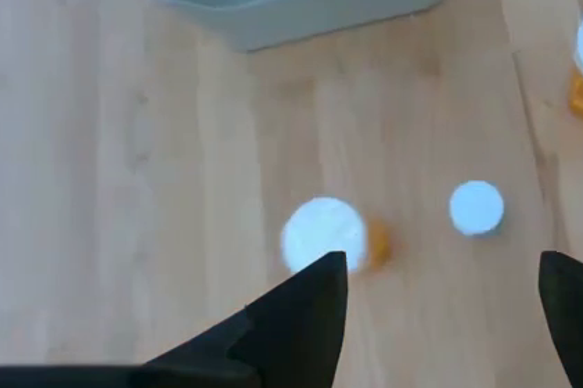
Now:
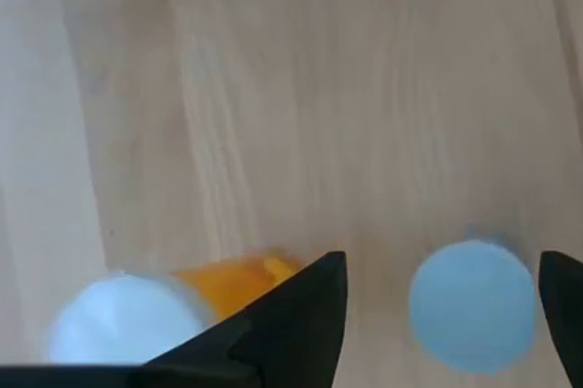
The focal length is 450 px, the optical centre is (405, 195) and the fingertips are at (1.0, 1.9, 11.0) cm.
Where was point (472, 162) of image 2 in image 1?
[477, 172]
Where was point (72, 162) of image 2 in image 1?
[248, 172]
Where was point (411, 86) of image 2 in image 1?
[444, 132]
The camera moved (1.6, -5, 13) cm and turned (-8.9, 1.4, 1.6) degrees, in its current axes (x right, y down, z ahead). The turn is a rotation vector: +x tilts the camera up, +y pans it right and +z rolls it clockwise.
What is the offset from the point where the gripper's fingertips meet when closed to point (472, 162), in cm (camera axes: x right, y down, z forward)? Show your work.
Match in image 1: (477, 172)
Lens distortion: small
Without the rotation = (477, 172) rotated by (8.9, -1.4, -1.6) degrees = (465, 99)
Disparity in y = 99 − 162 = -63 px
Pixels from centre = 99 − 195 = -96 px
Depth = (focal length × move down − pixels from centre × move ahead) ÷ disparity = (450 × (-5) − (-96) × 13) ÷ (-63) = (-2250 − (-1248)) ÷ (-63) = -1002 ÷ (-63) = 15.9 cm
Right of the camera = (x − centre x) × depth ÷ focal length = (472 − 405) × 15.9 ÷ 450 = 2.4 cm
Down from the camera = (y − centre y) × depth ÷ focal length = (162 − 195) × 15.9 ÷ 450 = -1.2 cm
Offset = (right, down, depth) − fingertips = (2.4, -1.2, 15.9) − (1.0, 1.9, 11.0) = (1.4, -3.1, 4.9) cm
Is that point where the fingertips would close? no
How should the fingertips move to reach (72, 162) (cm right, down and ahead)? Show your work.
Match in image 1: (248, 172)
Lens distortion: small
Without the rotation = (248, 172) rotated by (8.9, -1.4, -1.6) degrees = (231, 105)
Disparity in x = 231 − 72 = 159 px
Pixels from centre = 231 − 405 = -174 px
Depth = (focal length × move right − pixels from centre × move ahead) ÷ disparity = (450 × 1.6 − (-174) × 13) ÷ 159 = (720 − (-2262)) ÷ 159 = 2982 ÷ 159 = 18.8 cm
Right of the camera ≈ -14.1 cm
Down from the camera ≈ -1.4 cm
Offset = (right, down, depth) − fingertips = (-14.1, -1.4, 18.8) − (1.0, 1.9, 11.0) = (-15.1, -3.3, 7.8) cm
Is that point where the fingertips would close? no
